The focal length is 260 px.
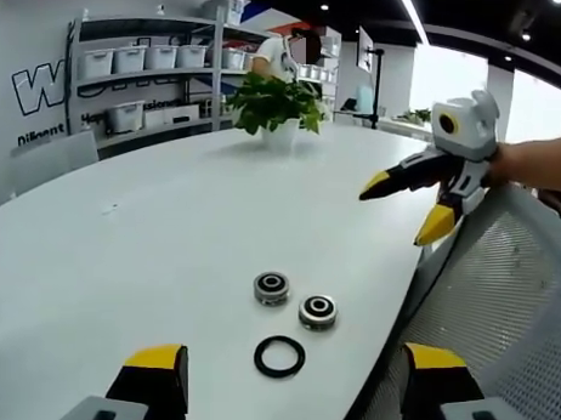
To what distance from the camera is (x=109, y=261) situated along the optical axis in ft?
1.106

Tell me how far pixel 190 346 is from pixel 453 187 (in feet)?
1.064

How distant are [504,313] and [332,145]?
106.6cm

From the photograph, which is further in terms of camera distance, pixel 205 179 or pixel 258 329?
pixel 205 179

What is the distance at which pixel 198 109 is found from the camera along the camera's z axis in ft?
8.462

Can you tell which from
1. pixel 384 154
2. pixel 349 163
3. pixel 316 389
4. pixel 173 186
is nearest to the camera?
pixel 316 389

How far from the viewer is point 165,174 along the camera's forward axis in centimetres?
71.2

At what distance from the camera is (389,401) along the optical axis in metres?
0.167

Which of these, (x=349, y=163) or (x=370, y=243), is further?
(x=349, y=163)

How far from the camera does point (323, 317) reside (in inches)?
9.69

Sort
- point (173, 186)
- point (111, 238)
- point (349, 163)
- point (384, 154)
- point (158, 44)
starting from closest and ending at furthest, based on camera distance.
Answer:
point (111, 238), point (173, 186), point (349, 163), point (384, 154), point (158, 44)

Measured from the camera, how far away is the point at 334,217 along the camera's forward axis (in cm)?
48.6

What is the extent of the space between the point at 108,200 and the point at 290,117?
0.662m

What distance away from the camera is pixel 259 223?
0.455 meters

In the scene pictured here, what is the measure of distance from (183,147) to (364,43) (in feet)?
5.750

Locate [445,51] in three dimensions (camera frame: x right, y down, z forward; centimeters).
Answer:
(338.4, -354.5, 391.7)

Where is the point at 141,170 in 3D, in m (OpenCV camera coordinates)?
(-0.459, -0.136, 0.755)

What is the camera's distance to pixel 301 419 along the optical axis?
16.1 centimetres

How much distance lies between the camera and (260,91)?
2.914ft

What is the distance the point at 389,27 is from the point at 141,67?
502.2 centimetres

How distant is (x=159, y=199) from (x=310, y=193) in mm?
348

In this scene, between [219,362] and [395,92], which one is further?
[395,92]

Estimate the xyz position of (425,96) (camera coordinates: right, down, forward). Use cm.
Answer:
(303.1, -253.3, 452.2)
